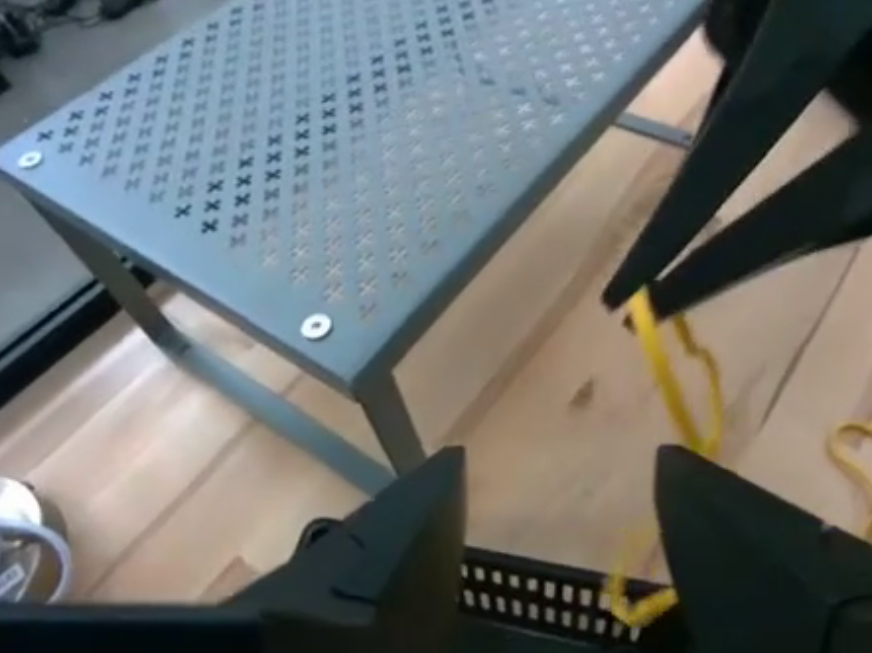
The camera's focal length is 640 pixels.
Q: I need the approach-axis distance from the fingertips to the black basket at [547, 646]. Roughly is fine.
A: around 11 cm
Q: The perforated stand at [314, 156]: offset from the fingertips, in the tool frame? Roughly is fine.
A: 9 cm left, then 4 cm up, then 16 cm forward
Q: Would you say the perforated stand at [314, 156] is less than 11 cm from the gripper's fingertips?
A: no
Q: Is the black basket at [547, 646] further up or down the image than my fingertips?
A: down
